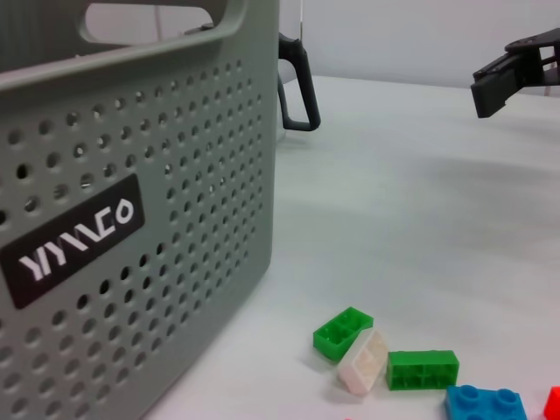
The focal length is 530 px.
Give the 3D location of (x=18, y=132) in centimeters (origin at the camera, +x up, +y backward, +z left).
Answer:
(2.2, -14.8, 7.0)

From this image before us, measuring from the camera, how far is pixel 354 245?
1.248 ft

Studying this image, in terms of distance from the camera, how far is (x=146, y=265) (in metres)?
0.21

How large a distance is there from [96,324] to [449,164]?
41.3 centimetres

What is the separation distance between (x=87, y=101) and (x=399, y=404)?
0.19m

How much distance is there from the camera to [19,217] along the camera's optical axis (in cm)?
15.4

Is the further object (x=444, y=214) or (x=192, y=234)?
(x=444, y=214)

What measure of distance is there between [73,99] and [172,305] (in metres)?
0.10

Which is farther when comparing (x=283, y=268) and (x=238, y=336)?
(x=283, y=268)

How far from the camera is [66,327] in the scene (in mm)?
178

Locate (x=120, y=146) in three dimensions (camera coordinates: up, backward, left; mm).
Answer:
(23, -184, 53)

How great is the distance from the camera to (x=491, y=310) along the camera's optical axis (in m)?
0.31

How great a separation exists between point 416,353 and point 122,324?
140 millimetres

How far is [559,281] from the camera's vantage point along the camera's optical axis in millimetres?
337

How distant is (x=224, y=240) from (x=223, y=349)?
5.9 cm

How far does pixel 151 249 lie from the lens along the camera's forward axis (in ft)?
0.69

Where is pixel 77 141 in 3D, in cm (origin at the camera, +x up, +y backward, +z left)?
(2.2, -16.7, 6.1)

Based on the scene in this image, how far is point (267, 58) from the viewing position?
0.27m

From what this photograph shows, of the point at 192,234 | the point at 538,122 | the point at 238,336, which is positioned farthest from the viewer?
the point at 538,122

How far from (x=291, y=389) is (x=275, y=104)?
0.15 m

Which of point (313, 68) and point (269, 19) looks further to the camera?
point (313, 68)

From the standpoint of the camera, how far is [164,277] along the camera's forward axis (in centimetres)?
22.2

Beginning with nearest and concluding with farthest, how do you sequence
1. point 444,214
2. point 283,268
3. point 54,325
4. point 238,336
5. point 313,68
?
point 54,325, point 238,336, point 283,268, point 444,214, point 313,68
